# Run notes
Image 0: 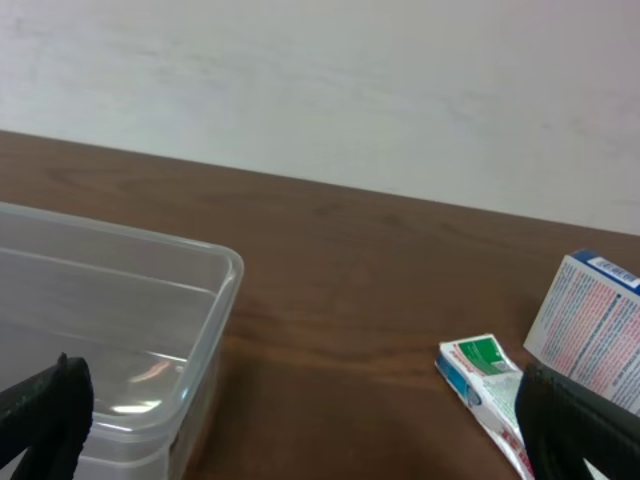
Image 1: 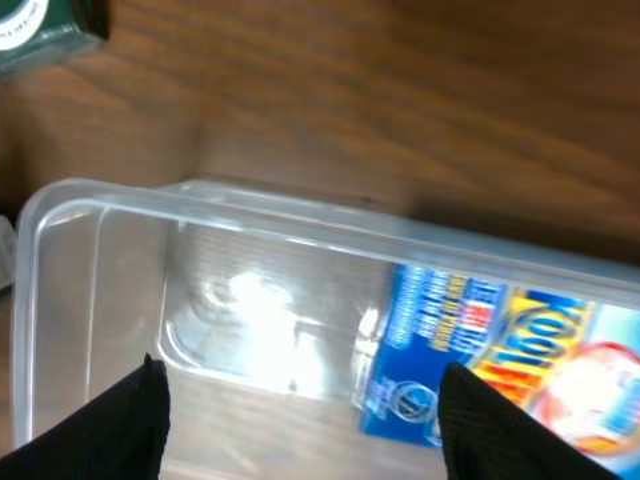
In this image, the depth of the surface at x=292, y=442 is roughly 25.7 centimeters.
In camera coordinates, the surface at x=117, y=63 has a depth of 20.7 centimeters.
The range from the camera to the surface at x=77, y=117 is 21.4 centimeters.
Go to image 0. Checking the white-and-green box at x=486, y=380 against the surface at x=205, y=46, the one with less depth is the white-and-green box at x=486, y=380.
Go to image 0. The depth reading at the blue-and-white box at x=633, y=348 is 29.5 centimeters.
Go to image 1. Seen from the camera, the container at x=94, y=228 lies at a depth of 15.8 centimeters.
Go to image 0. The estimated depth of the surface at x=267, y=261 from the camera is 42.8 centimeters.
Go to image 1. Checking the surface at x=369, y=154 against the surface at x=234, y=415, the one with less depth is the surface at x=369, y=154.
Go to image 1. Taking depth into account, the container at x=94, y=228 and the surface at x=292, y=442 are 17.3 centimeters apart.
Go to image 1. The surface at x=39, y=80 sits 21.1 centimeters from the camera.
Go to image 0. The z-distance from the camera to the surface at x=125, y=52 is 53.4 centimeters.
